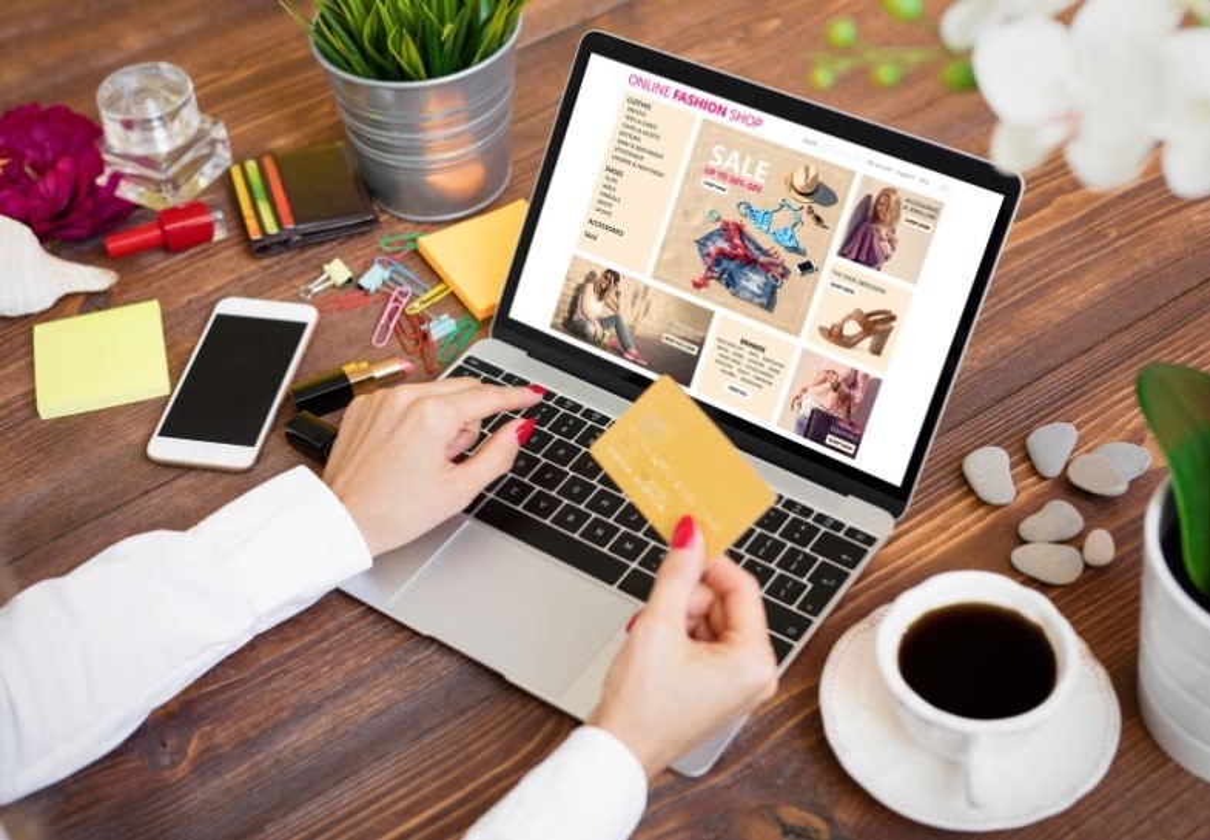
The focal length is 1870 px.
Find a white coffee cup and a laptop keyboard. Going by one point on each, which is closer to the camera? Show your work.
White coffee cup: pixel (957, 728), depth ≈ 88.1 cm
Laptop keyboard: pixel (626, 538), depth ≈ 103.1 cm
Depths: 88.1 < 103.1
Closer: white coffee cup
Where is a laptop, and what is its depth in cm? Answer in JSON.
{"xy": [719, 310], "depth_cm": 106.4}
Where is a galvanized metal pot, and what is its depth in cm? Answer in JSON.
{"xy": [432, 136], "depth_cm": 118.7}
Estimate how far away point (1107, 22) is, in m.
0.730
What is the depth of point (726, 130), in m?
1.058
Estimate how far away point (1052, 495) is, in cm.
105.7
